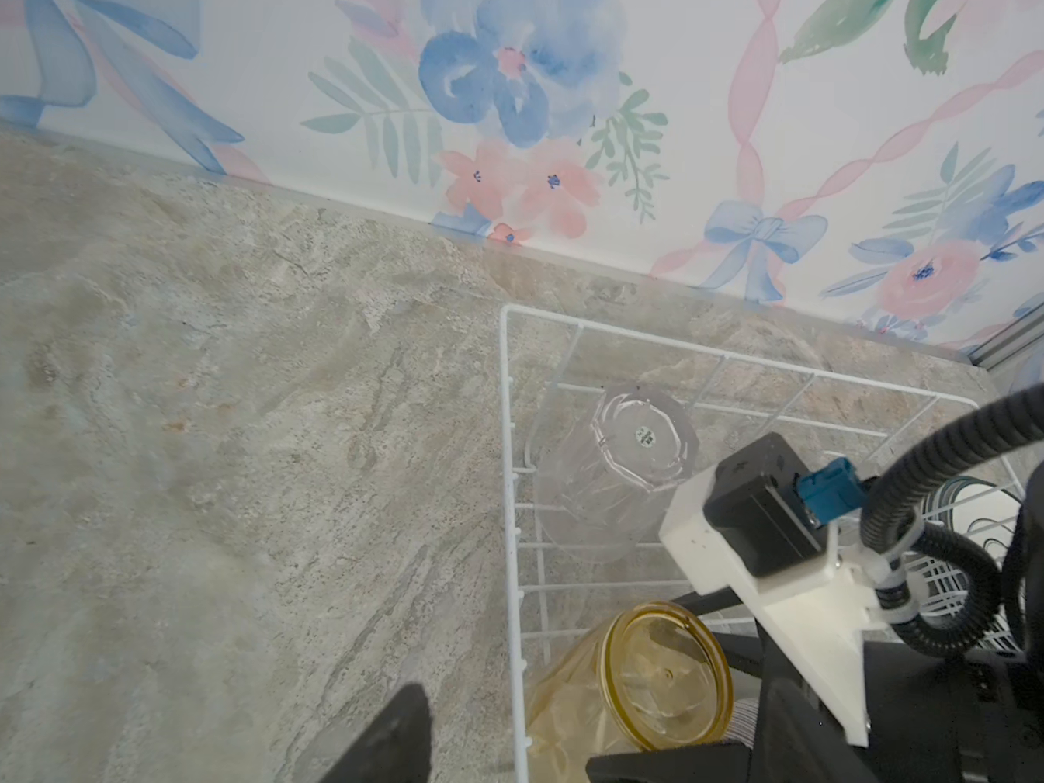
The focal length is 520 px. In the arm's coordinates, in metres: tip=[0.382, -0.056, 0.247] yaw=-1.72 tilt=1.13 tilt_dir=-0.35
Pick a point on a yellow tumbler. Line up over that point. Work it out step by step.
Yellow tumbler: at (640, 690)
Where the gripper would land: (418, 779)
Gap right in the picture ≈ 0.075 m
Gap up in the picture ≈ 0.026 m
Picture right, in the arm's axes = (cos(yaw), sin(yaw)) = (cos(-1.72), sin(-1.72)) = (-0.149, -0.989)
Picture up, in the arm's axes = (-sin(yaw), cos(yaw)) = (0.989, -0.149)
Move = gap right × picture right + gap up × picture up = 0.075 × (-0.149, -0.989) + 0.026 × (0.989, -0.149) = (0.015, -0.078) m
Target = tip + move = (0.382, -0.056) + (0.015, -0.078) = (0.397, -0.134) m
Length of the move = √(0.015² + (-0.078)²) = 0.079 m
Lined up already (within 0.02 m)? 0.079 ≥ 0.02, so no
